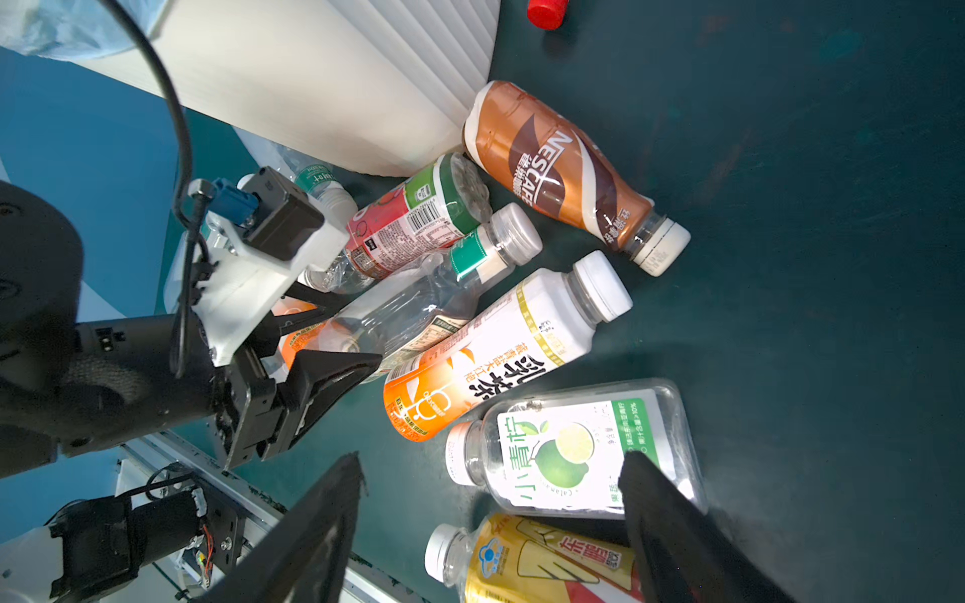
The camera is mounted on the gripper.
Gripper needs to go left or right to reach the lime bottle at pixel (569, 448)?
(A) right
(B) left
A
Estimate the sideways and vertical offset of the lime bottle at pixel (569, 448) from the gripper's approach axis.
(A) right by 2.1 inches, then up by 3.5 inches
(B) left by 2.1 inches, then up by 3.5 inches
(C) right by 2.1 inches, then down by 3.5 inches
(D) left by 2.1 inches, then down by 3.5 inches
C
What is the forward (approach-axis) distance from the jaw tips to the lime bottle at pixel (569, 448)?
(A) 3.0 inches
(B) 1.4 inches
A
